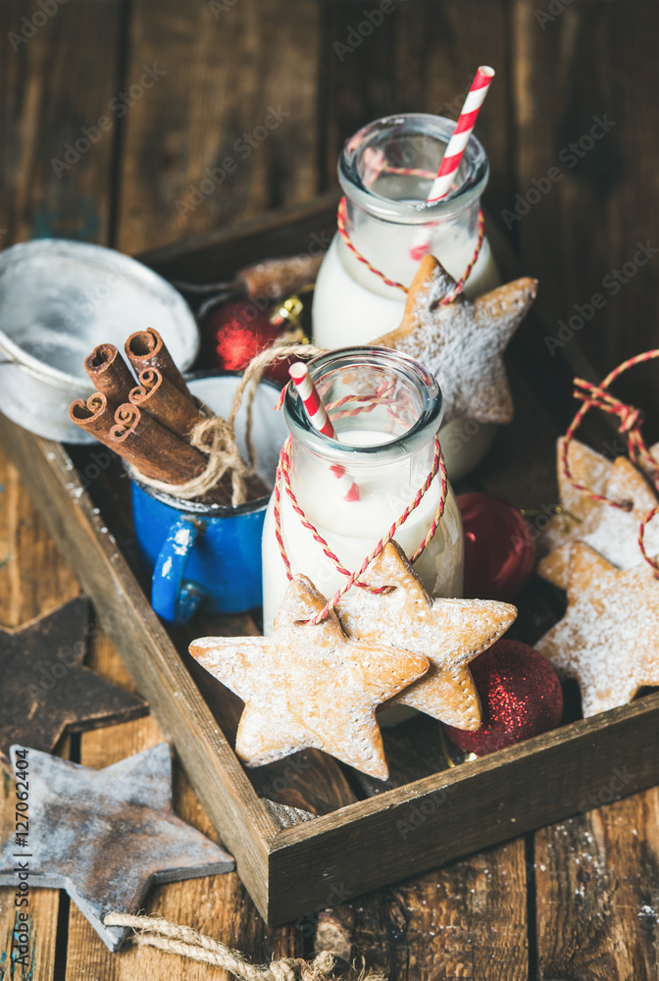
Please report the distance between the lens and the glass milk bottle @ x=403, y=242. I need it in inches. 24.0 in
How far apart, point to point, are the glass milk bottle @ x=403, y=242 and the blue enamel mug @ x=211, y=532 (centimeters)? 13.5 cm
